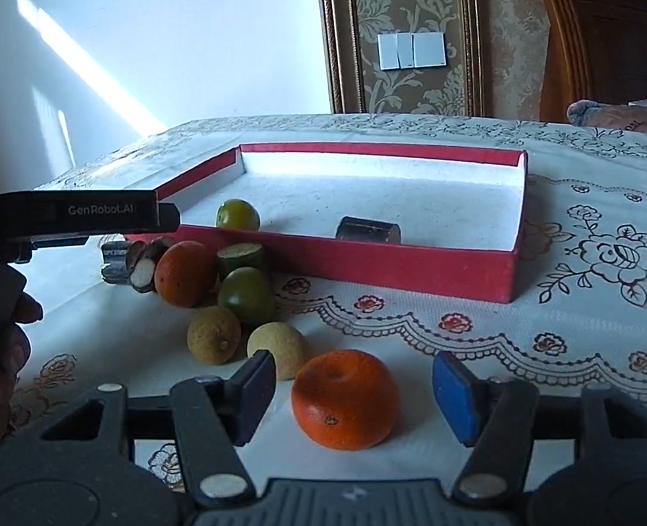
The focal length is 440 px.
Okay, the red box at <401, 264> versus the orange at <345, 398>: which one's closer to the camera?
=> The orange.
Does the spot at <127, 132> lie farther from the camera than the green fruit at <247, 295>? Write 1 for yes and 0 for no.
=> 1
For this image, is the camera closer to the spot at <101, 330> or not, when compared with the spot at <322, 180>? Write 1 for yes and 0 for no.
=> 1
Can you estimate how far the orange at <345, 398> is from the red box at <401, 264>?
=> Roughly 0.112 meters.
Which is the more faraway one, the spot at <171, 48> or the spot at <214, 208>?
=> The spot at <171, 48>.
